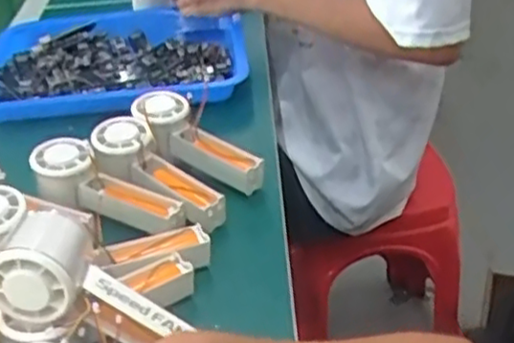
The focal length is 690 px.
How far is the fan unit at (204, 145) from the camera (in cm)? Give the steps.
Edges: (137, 97), (255, 191)
Physical size ≈ 14.8 cm
Apparent size = √((255 - 137)² + (191 - 97)²) = 151 px
Depth = focal length × physical size / apparent size = 690 × 14.8 / 151 = 67.6 cm
